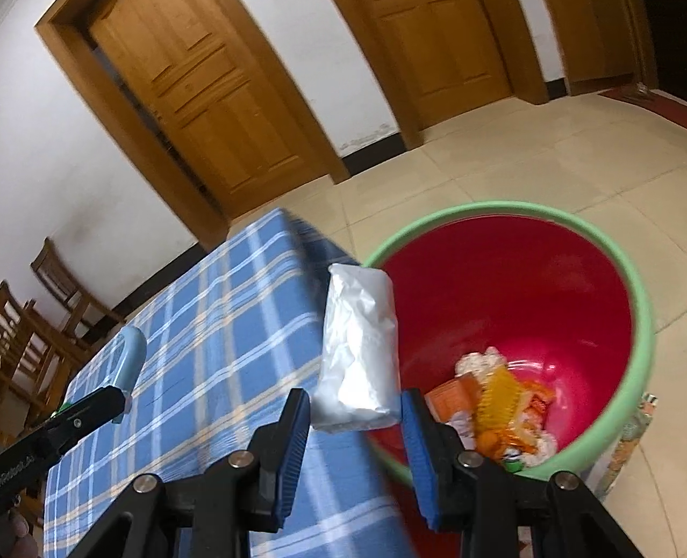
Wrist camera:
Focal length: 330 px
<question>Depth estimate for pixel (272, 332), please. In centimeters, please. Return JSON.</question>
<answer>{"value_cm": 25.8}</answer>
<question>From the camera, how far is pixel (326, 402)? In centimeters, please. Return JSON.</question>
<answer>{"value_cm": 11.6}</answer>
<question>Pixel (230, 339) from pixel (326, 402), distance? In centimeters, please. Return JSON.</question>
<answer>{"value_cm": 19.1}</answer>
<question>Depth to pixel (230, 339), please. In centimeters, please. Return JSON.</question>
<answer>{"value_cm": 28.2}</answer>
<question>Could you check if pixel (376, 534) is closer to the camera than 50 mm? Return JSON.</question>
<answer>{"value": false}</answer>
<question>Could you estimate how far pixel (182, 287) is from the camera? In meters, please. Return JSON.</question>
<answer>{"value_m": 0.429}</answer>
